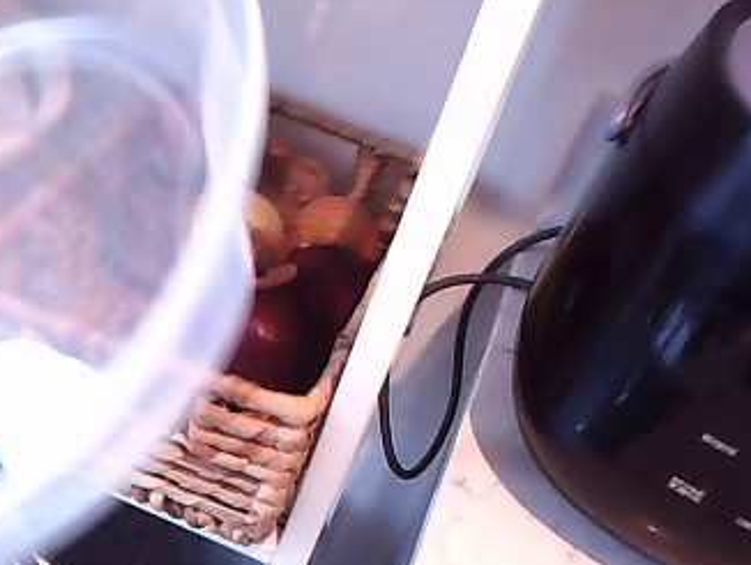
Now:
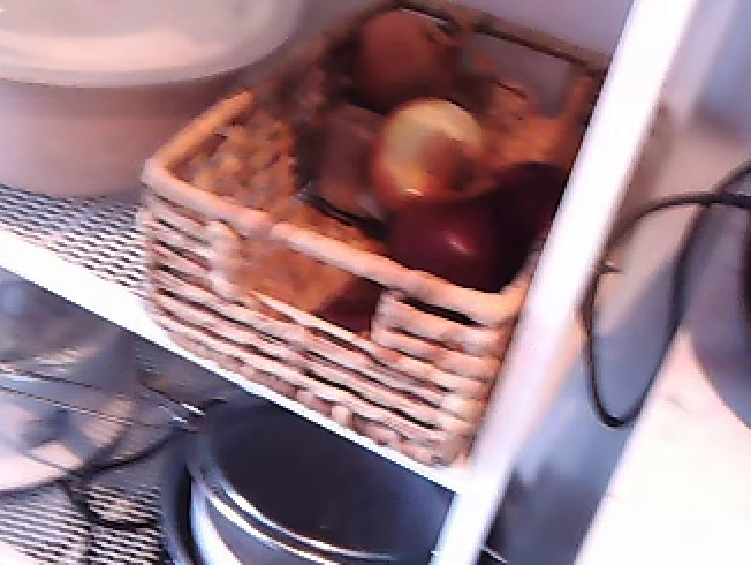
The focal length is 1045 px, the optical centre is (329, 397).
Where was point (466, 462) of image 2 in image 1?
[276, 539]
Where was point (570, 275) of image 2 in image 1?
[368, 380]
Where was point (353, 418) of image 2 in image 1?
[169, 503]
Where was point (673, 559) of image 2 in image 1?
out of view
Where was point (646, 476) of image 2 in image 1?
[439, 561]
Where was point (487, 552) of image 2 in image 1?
out of view
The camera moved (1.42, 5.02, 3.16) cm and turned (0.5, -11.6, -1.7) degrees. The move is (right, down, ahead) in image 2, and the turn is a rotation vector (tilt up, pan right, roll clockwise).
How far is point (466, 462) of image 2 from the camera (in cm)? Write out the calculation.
Match in image 1: (276, 539)
Lens distortion: small
With the camera's turn undone = (276, 539) rotated by (-0.5, 11.6, 1.7) degrees = (484, 551)
Shift in y = 551 - 462 = 89 px
Pixels from centre = 551 - 397 = 154 px
Depth = (focal length * move down - pixels from centre * move ahead) / shift = (1045 * 5.02 - 154 * 3.16) / 89 = (5245.9 - 486.64) / 89 = 4759.26 / 89 = 53.5 cm
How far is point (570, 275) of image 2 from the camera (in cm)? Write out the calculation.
Match in image 1: (368, 380)
Lens distortion: small
With the camera's turn undone = (368, 380) rotated by (-0.5, 11.6, 1.7) degrees = (585, 393)
Shift in y = 393 - 275 = 118 px
Pixels from centre = 393 - 397 = -4 px
Depth = (focal length * move down - pixels from centre * move ahead) / shift = (1045 * 5.02 - (-4) * 3.16) / 118 = (5245.9 - (-12.64)) / 118 = 5258.54 / 118 = 44.6 cm
